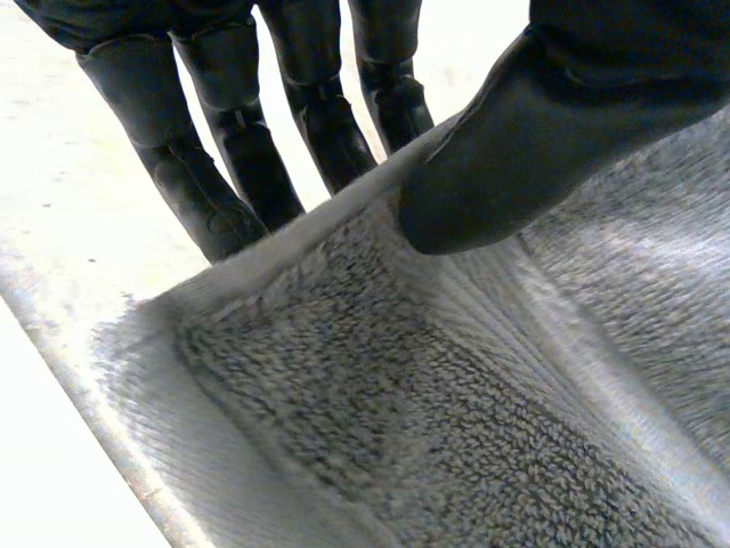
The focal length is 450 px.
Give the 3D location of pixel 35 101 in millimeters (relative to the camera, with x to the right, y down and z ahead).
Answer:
(-447, -239, 601)

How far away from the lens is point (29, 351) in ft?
2.002

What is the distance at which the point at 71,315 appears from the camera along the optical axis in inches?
24.55

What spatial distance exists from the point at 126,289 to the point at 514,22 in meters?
0.717

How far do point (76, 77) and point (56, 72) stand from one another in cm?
2.5

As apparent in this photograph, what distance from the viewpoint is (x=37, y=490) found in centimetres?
56.3

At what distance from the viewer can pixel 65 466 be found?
1.940ft

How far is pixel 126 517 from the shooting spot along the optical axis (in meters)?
0.592

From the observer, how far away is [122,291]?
632 mm

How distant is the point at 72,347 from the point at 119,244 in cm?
15.9

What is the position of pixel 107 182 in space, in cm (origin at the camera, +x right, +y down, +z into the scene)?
(-36.1, -13.4, 62.1)

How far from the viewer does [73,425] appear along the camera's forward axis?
0.622 meters

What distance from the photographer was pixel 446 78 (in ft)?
2.263

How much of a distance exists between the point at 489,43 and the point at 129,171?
1.886 ft

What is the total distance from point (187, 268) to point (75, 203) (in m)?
0.173

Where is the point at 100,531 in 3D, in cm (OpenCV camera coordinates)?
(-33.2, 31.8, 55.6)

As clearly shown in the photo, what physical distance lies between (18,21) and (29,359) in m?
0.453

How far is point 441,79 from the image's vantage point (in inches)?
27.11
